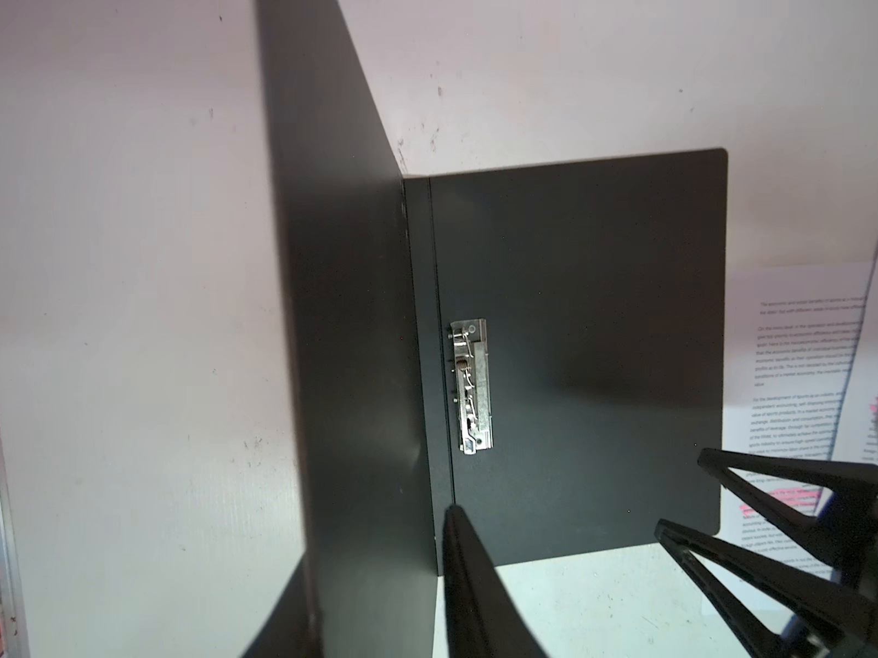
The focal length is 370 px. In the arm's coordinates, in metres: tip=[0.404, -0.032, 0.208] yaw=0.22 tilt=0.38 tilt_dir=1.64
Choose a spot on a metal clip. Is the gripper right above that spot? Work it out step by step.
Metal clip: pixel (471, 330)
Where the gripper would land: (368, 369)
Offset right in the picture: about 0.081 m
Offset up in the picture: about 0.028 m
Picture right, in the arm's axes = (cos(yaw), sin(yaw)) = (cos(0.22), sin(0.22)) = (0.976, 0.218)
Picture up, in the arm's axes = (-sin(yaw), cos(yaw)) = (-0.218, 0.976)
Move = offset right * picture right + offset up * picture up = 0.081 * (0.976, 0.218) + 0.028 * (-0.218, 0.976) = (0.073, 0.045) m
Target = tip + move = (0.404, -0.032) + (0.073, 0.045) = (0.477, 0.013) m
Distance to move = sqrt(0.073^2 + 0.045^2) = 0.086 m
Lined up (within 0.02 m)? 0.086 >= 0.02, so no
